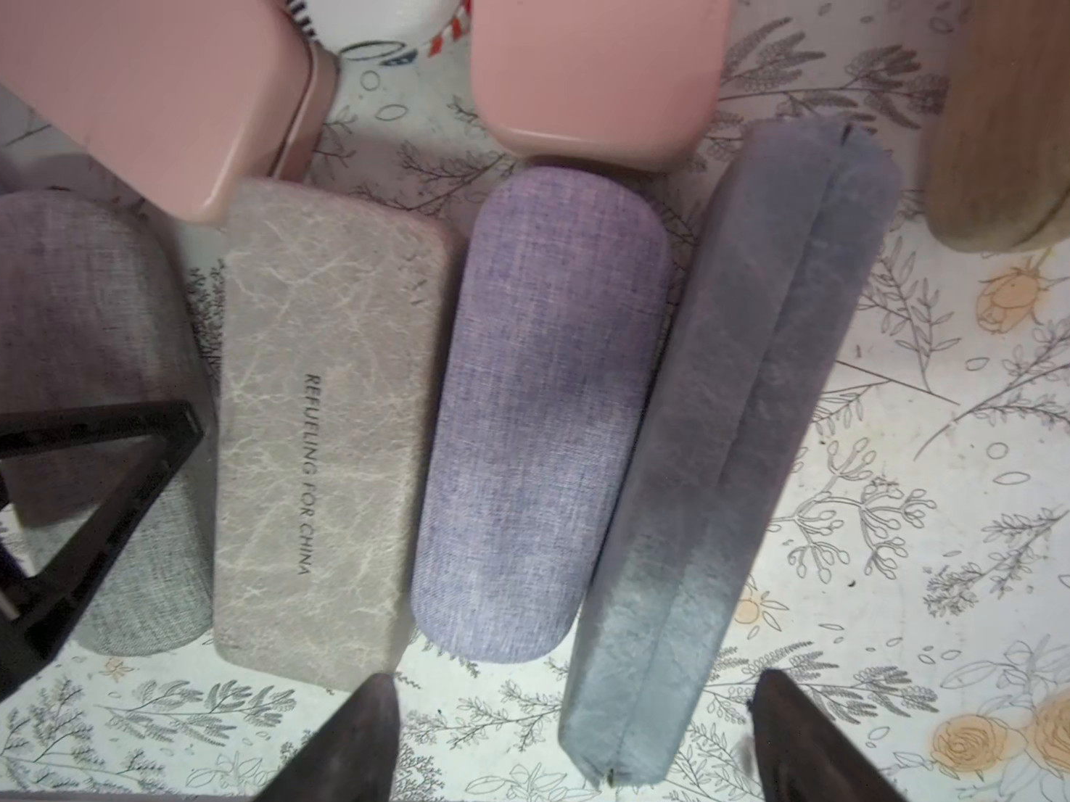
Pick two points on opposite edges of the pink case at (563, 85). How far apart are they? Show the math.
Real size ≈ 7.1 cm
Edge pixels: (472, 85), (719, 85)
Size in the image = 719 - 472 = 247 px
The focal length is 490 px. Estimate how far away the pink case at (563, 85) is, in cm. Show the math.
Depth = focal length * real size / size in the image = 490 * 7.1 / 247 = 14.1 cm
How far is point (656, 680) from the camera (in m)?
0.14
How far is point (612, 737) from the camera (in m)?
0.14
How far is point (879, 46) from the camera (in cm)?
16.1
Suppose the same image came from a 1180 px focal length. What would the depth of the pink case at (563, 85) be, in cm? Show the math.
Depth = focal length * real size / size in the image = 1180 * 7.1 / 247 = 33.9 cm
